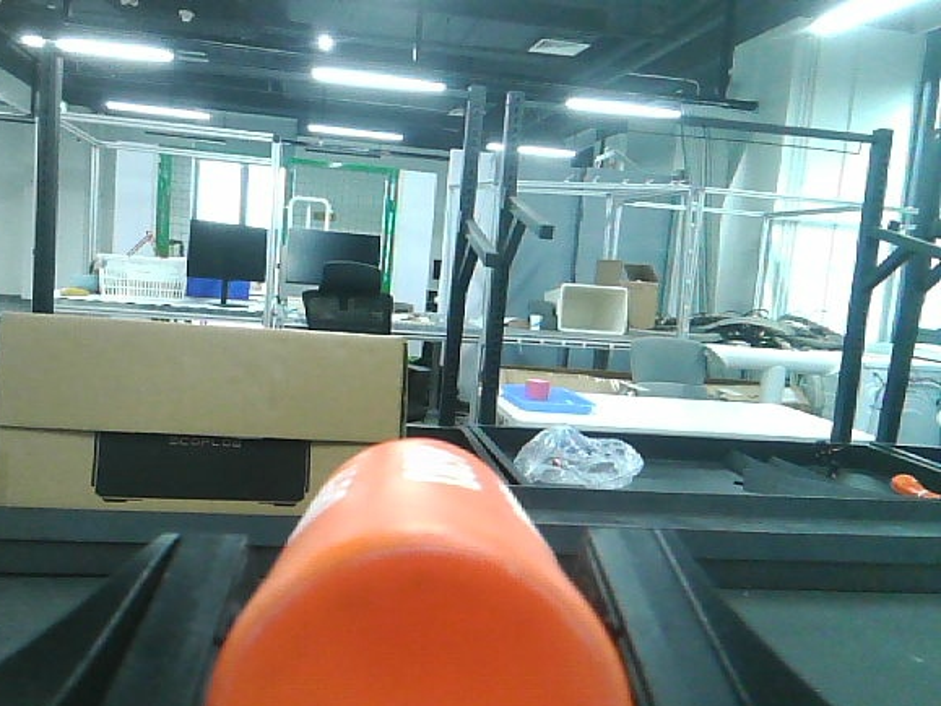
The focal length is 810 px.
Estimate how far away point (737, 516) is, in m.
1.255
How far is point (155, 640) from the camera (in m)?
0.088
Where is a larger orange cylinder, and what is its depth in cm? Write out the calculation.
Pixel: (421, 653)
Endpoints: (244, 609), (590, 609)
Apparent size = 590 - 244 = 346 px
Physical size: about 3.6 cm
Distance = focal length * physical size / apparent size = 810 * 3.6 / 346 = 8.4 cm
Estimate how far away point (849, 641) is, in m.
0.895
